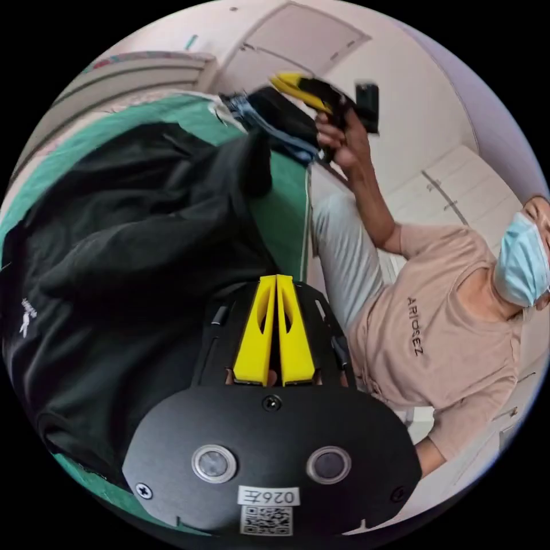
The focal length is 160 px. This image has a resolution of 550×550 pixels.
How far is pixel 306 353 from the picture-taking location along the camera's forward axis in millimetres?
71

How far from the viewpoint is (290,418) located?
0.041 m

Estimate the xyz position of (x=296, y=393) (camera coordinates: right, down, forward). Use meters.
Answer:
(0.007, 0.040, 0.049)

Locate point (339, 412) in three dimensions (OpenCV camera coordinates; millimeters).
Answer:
(21, 46, 42)

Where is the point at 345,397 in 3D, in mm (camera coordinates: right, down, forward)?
(25, 43, 46)

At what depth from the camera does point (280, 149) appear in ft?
1.728

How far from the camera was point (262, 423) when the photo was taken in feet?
0.132

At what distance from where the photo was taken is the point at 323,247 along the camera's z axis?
494 millimetres

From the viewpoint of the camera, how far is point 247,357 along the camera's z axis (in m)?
0.068

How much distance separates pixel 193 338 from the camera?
205mm

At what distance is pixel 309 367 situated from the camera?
0.065 meters

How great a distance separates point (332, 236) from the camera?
470 mm
